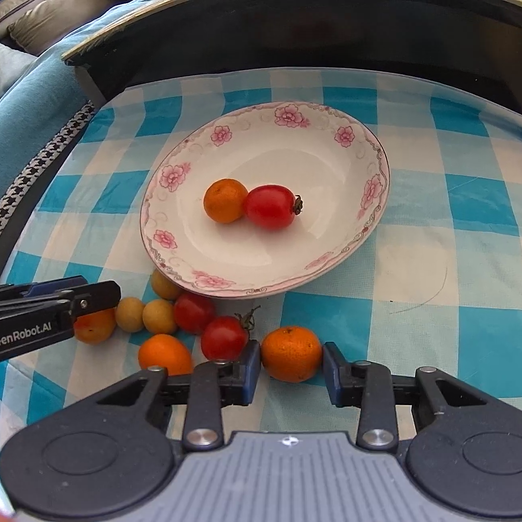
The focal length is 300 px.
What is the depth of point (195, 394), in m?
0.075
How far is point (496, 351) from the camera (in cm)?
14.8
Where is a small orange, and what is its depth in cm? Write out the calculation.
Pixel: (291, 353)
Endpoints: (291, 326), (291, 382)
Size in pixels = 382 - 326 = 56 px
Physical size ≈ 2.7 cm
Distance = focal length · physical size / size in pixels = 300 · 2.7 / 56 = 14.5 cm
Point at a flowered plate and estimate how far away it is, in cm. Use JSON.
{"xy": [286, 115], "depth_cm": 23.5}
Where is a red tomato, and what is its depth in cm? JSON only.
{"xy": [272, 206], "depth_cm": 18.9}
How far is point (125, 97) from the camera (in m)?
0.291
